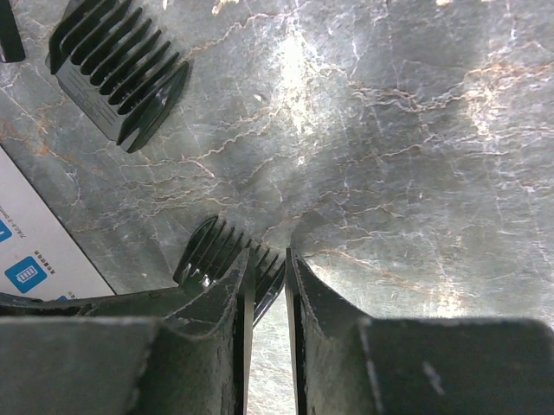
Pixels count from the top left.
[request] Would the spot at pixel [173, 56] be farther from the viewpoint than the spot at pixel [372, 303]?
[reply] no
[request] How far does the spot at pixel [516, 70] lie from the point of view of this shot, in centimetres? Roughly is fine.
[reply] 9 centimeters
[request] Tell me the distance from the viewpoint to the spot at pixel [202, 31]. I need it in centimetres. Roughly is fine.
[reply] 12 centimeters
[request] The spot at pixel [168, 390] is how far from the camera, in centimetres? Roughly is fine.
[reply] 5 centimeters
[request] 30 centimeters: is the spot at pixel [285, 101] farther than that from the camera?
[reply] no
[request] Less than 7 centimeters between the lens and the spot at pixel [536, 188]?
[reply] no
[request] how far is it the spot at pixel [173, 56] to the spot at pixel [536, 188]
I need it in centimetres. Roughly is fine.
[reply] 13 centimeters
